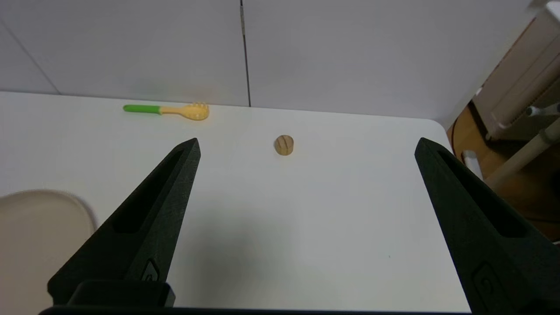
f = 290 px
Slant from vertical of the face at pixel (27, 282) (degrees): 89
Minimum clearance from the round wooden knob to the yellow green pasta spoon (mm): 147
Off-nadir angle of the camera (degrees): 36
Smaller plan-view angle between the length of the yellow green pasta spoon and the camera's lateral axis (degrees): 2
